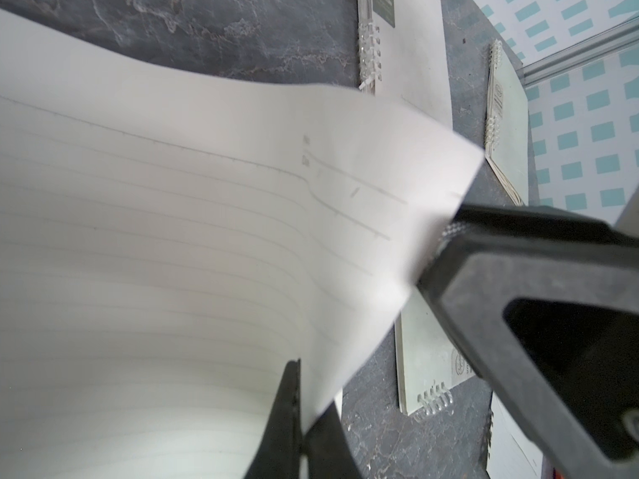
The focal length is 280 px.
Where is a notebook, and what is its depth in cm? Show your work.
Pixel: (506, 108)
Opposite edges: (506, 54), (507, 192)
Apparent size = sqrt((507 - 506)**2 + (192 - 54)**2) = 138 px
Real size ~ 22.7 cm
Depth = focal length * real size / apparent size = 280 * 22.7 / 138 = 46.1 cm
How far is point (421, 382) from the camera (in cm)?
21.9
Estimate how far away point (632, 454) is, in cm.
6.9
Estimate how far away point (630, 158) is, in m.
0.51
